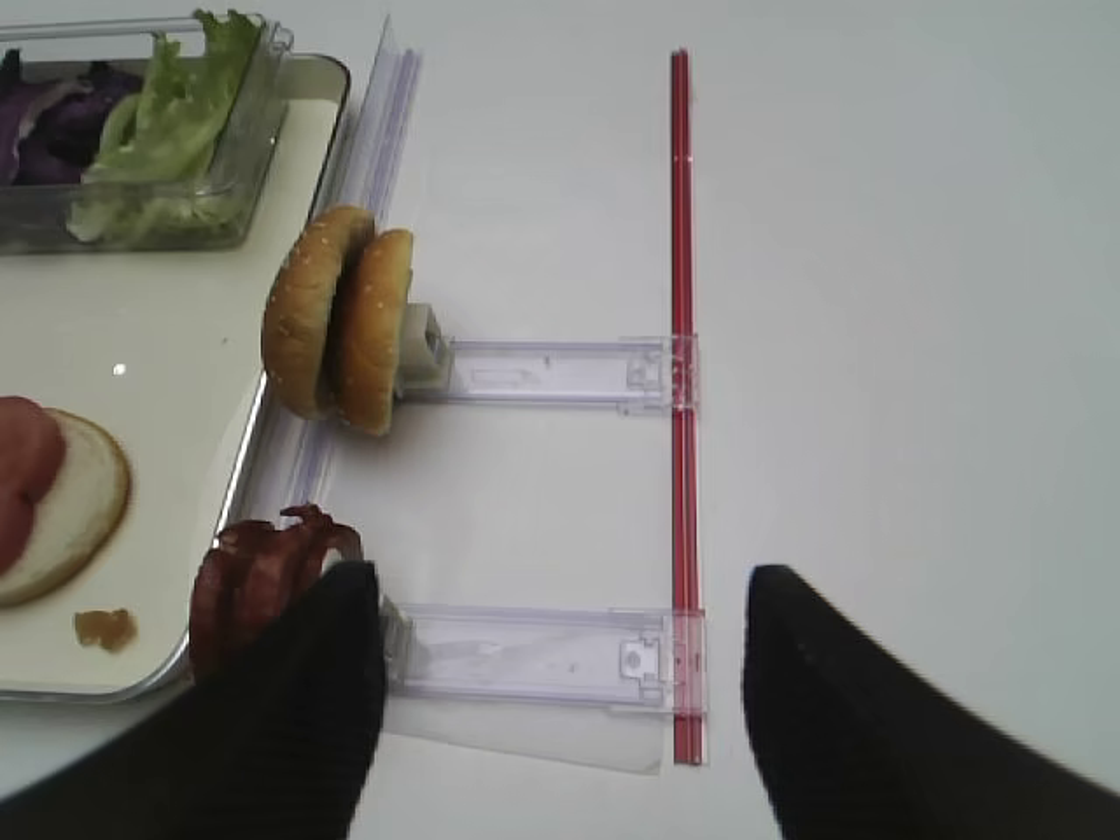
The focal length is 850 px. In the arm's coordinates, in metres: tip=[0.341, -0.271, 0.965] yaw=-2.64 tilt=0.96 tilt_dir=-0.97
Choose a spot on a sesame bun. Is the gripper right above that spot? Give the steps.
Sesame bun: at (328, 245)
Going straight down, the gripper lands at: (641, 818)
Offset right in the picture ≈ -0.105 m
Offset up in the picture ≈ 0.187 m
Picture right, in the arm's axes = (cos(yaw), sin(yaw)) = (cos(-2.64), sin(-2.64)) = (-0.877, -0.481)
Picture up, in the arm's axes = (-sin(yaw), cos(yaw)) = (0.481, -0.877)
Move = offset right × picture right + offset up × picture up = -0.105 × (-0.877, -0.481) + 0.187 × (0.481, -0.877) = (0.182, -0.113) m
Target = tip + move = (0.341, -0.271) + (0.182, -0.113) = (0.523, -0.384) m
Length of the move = √(0.182² + (-0.113)²) = 0.214 m
Lined up (within 0.02 m)? 0.214 ≥ 0.02, so no
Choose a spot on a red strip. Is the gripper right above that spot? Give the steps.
Red strip: at (686, 576)
Going straight down, the gripper lands at: (641, 818)
Offset right in the picture ≈ 0.022 m
Offset up in the picture ≈ 0.085 m
Picture right, in the arm's axes = (cos(yaw), sin(yaw)) = (cos(-2.64), sin(-2.64)) = (-0.877, -0.481)
Picture up, in the arm's axes = (-sin(yaw), cos(yaw)) = (0.481, -0.877)
Move = offset right × picture right + offset up × picture up = 0.022 × (-0.877, -0.481) + 0.085 × (0.481, -0.877) = (0.022, -0.085) m
Target = tip + move = (0.341, -0.271) + (0.022, -0.085) = (0.363, -0.356) m
Length of the move = √(0.022² + (-0.085)²) = 0.088 m
Lined up (within 0.02 m)? 0.088 ≥ 0.02, so no
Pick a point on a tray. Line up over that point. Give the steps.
Tray: at (142, 342)
Going straight down, the gripper lands at: (641, 818)
Offset right in the picture ≈ -0.233 m
Offset up in the picture ≈ 0.210 m
Picture right, in the arm's axes = (cos(yaw), sin(yaw)) = (cos(-2.64), sin(-2.64)) = (-0.877, -0.481)
Picture up, in the arm's axes = (-sin(yaw), cos(yaw)) = (0.481, -0.877)
Move = offset right × picture right + offset up × picture up = -0.233 × (-0.877, -0.481) + 0.210 × (0.481, -0.877) = (0.305, -0.072) m
Target = tip + move = (0.341, -0.271) + (0.305, -0.072) = (0.646, -0.343) m
Length of the move = √(0.305² + (-0.072)²) = 0.313 m
Lined up before moving (within 0.02 m)? 0.313 ≥ 0.02, so no
